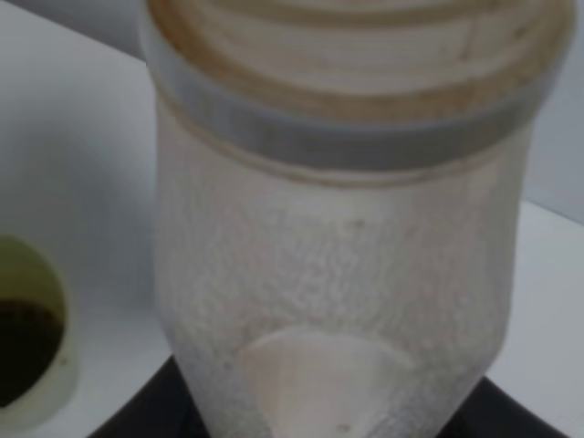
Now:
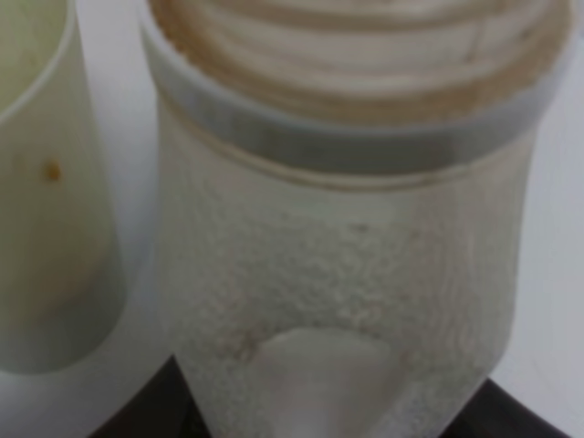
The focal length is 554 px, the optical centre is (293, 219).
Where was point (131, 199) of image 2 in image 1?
[72, 292]
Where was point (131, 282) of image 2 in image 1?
[79, 356]
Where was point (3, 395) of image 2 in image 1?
out of view
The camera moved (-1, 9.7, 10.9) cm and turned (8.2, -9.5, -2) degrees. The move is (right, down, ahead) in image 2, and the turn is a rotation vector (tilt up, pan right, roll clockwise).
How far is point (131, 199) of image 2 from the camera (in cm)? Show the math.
Match in image 1: (72, 292)
Lens distortion: small
With the camera's turn undone = (72, 292) rotated by (-8.2, 9.5, 2) degrees = (165, 363)
Shift in y = 363 - 199 = 164 px
Pixels from centre = 363 - 219 = 144 px
Depth = (focal length * move down - pixels from centre * move ahead) / shift = (554 * 9.7 - 144 * 10.9) / 164 = (5373.8 - 1569.6) / 164 = 3804.2 / 164 = 23.2 cm
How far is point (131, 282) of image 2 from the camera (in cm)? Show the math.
Match in image 1: (79, 356)
Lens distortion: small
With the camera's turn undone = (79, 356) rotated by (-8.2, 9.5, 2) degrees = (166, 429)
Shift in y = 429 - 282 = 147 px
Pixels from centre = 429 - 219 = 210 px
Depth = (focal length * move down - pixels from centre * move ahead) / shift = (554 * 9.7 - 210 * 10.9) / 147 = (5373.8 - 2289) / 147 = 3084.8 / 147 = 21.0 cm
